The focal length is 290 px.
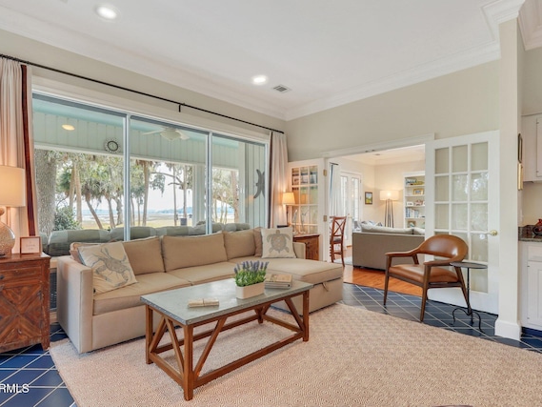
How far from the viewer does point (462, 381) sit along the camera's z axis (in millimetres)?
1975

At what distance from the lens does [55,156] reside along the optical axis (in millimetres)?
3068

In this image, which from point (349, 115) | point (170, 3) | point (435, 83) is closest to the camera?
point (170, 3)

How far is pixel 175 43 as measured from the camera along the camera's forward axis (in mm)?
3129

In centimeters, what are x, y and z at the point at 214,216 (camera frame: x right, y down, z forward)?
(-88, 21, 454)

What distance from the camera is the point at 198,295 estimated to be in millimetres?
2186

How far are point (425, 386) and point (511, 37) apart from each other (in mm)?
2905

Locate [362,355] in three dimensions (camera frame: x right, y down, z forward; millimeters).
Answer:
(697, 1163, 2295)

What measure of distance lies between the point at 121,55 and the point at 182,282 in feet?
8.65

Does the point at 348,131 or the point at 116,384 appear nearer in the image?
the point at 116,384

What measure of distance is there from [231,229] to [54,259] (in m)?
2.47

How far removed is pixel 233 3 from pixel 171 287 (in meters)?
2.58

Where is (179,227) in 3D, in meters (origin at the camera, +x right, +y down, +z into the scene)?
(-1.32, 0.34, 4.18)

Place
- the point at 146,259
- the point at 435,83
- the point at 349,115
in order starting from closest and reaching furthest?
the point at 146,259 < the point at 435,83 < the point at 349,115

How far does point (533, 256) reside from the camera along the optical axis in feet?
8.84

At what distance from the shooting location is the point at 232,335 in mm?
2569

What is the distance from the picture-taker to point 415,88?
12.9ft

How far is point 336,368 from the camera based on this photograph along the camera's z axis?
2.09 meters

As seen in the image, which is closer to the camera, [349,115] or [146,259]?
[146,259]

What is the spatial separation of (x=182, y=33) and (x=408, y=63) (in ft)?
8.84

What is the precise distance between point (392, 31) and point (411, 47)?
444 mm

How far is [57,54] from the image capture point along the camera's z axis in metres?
2.90

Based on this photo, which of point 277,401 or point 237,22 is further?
point 237,22
